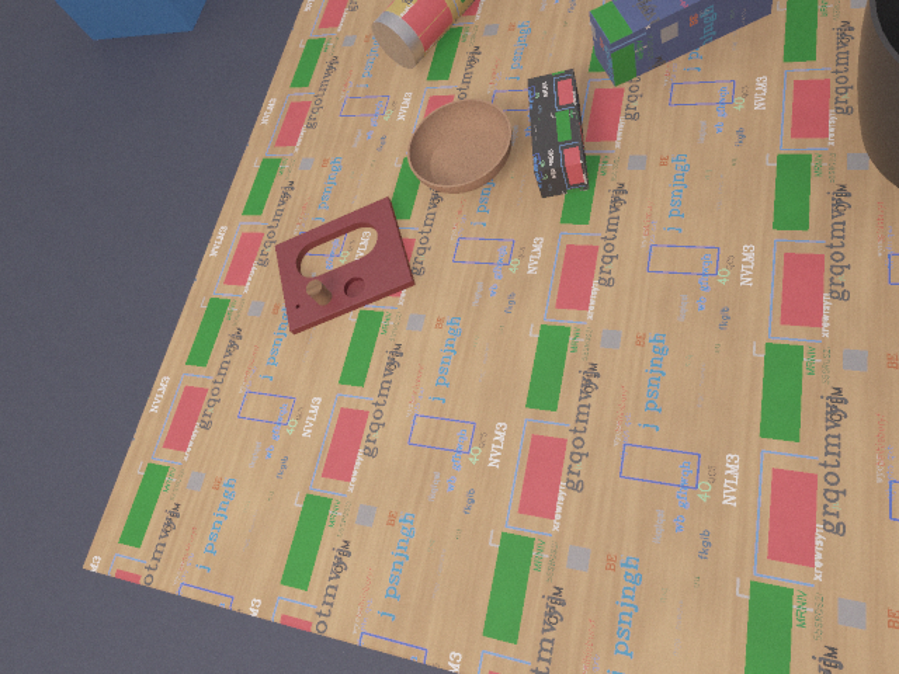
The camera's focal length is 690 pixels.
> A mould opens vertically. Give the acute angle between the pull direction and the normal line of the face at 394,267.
Approx. 0 degrees
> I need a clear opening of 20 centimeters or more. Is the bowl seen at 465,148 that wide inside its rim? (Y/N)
N
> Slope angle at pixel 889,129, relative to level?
Approx. 81 degrees
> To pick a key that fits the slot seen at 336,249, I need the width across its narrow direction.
Approx. 4 centimeters
